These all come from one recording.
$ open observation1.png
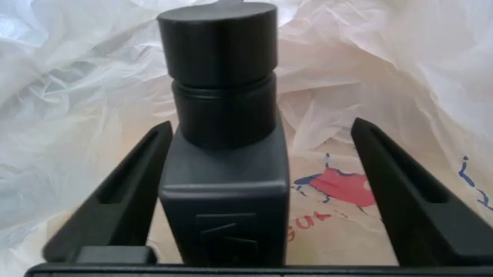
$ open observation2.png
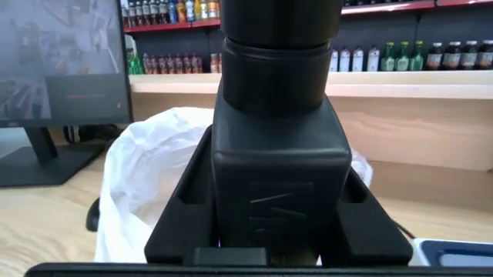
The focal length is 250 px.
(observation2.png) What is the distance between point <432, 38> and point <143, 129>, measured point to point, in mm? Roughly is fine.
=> I'd say 2032 millimeters.
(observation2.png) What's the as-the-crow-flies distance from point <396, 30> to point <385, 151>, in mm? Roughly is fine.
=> Just about 1612 millimeters.
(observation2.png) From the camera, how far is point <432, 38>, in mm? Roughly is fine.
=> Roughly 1662 millimeters.
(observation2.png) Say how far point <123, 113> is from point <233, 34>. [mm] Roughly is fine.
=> My estimate is 523 millimeters.
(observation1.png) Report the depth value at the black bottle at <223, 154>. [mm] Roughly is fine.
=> Roughly 77 millimeters from the viewpoint.
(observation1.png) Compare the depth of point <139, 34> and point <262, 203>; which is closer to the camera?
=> Point <262, 203> is nearer the lens.
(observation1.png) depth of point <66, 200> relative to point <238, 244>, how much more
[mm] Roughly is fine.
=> Depth difference is 68 millimeters.
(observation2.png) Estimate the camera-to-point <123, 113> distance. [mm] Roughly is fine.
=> I'd estimate 523 millimeters.
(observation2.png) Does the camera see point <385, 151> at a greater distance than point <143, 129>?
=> yes
